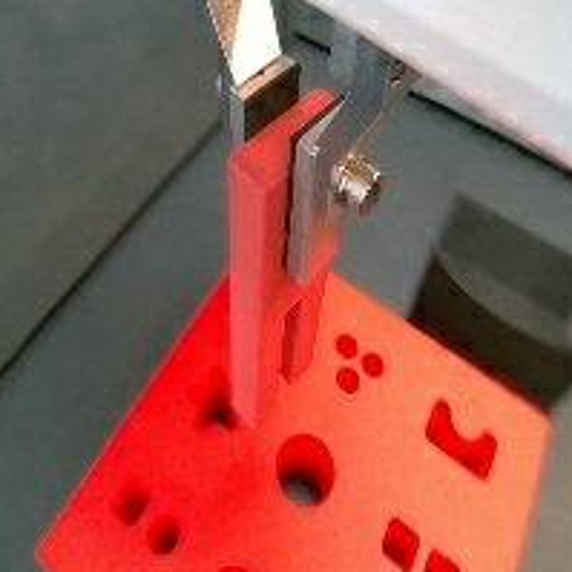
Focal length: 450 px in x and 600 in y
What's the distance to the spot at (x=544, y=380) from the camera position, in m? 0.335 m
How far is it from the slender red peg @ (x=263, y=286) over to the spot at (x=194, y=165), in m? 0.348 m
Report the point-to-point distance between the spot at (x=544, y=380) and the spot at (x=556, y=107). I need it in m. 0.316 m
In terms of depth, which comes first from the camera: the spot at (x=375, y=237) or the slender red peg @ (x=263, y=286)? the slender red peg @ (x=263, y=286)
